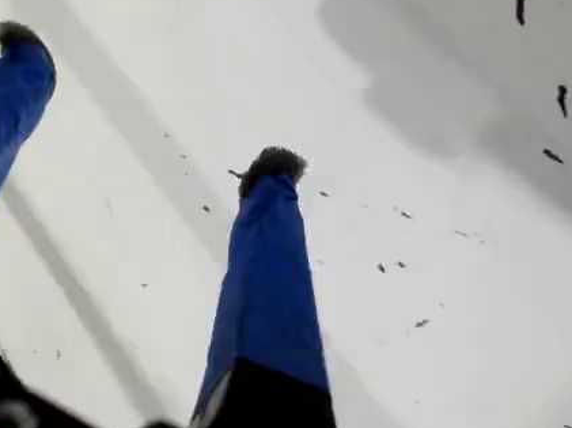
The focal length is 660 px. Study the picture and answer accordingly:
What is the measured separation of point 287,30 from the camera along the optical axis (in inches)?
9.10

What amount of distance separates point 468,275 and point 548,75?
6.8 centimetres

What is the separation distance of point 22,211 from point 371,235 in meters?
0.27

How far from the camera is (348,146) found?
0.23 meters

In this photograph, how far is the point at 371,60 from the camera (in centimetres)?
21.3

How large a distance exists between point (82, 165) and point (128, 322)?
100 millimetres

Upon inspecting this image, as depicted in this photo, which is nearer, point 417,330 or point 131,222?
point 417,330

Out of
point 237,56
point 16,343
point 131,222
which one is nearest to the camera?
point 237,56

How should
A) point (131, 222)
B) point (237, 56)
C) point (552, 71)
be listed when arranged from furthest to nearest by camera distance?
point (131, 222) → point (237, 56) → point (552, 71)

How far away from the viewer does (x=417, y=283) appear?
23.0cm

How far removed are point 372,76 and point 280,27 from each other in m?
0.04

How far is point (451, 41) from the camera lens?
7.59 inches

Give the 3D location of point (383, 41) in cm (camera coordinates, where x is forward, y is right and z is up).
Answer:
(20.8, 3.0, 5.3)

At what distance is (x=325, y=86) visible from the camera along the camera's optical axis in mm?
229

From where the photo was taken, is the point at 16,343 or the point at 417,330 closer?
the point at 417,330

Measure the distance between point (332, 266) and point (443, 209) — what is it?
5.6 cm

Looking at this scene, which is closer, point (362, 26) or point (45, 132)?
point (362, 26)

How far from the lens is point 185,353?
0.36m

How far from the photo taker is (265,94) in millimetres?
249

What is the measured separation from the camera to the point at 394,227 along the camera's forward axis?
228mm

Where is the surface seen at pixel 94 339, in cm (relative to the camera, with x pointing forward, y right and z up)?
(42.8, -12.5, -8.2)

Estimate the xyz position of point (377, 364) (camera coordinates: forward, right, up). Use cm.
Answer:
(25.8, 3.5, -5.8)

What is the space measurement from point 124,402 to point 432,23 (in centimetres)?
33.3
